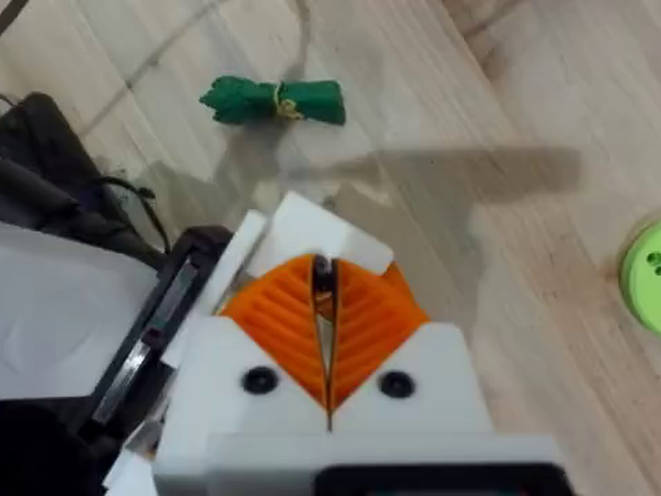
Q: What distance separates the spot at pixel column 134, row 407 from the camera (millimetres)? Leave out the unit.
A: 206
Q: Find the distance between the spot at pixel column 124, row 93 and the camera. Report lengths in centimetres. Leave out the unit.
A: 38.6
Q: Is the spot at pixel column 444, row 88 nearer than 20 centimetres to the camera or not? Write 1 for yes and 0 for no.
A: 0
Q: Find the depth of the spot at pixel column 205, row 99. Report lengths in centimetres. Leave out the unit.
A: 34.9
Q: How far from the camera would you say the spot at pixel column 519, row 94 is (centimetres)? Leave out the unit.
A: 35.1
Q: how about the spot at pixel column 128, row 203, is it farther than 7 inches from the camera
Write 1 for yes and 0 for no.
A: 1
